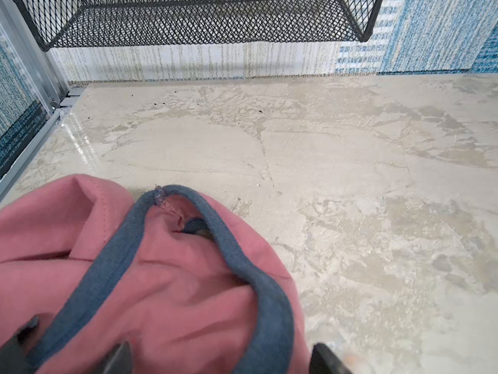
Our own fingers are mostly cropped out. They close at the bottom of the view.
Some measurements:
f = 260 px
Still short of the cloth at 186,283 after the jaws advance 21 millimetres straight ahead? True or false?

True.

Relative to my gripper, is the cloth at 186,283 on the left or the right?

Should be left.

